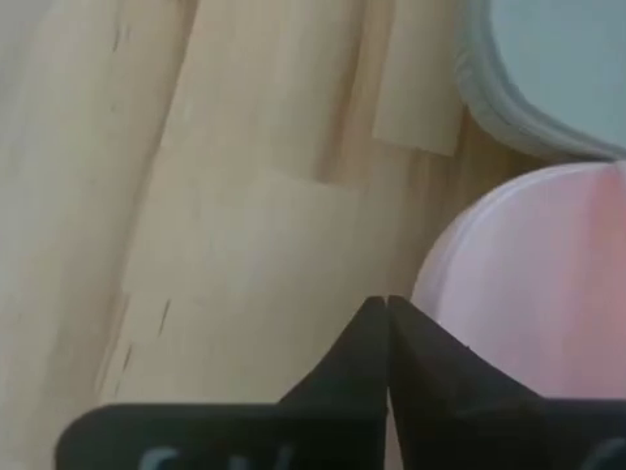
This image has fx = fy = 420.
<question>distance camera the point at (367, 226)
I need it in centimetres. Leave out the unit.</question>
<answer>19</answer>
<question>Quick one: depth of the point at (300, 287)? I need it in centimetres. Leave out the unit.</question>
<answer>19</answer>
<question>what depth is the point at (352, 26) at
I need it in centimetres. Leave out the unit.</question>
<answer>21</answer>
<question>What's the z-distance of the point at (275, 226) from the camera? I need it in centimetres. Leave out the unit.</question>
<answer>19</answer>
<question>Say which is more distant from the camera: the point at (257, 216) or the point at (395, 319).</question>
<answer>point at (257, 216)</answer>
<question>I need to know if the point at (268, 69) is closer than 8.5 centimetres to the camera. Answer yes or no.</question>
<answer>no</answer>
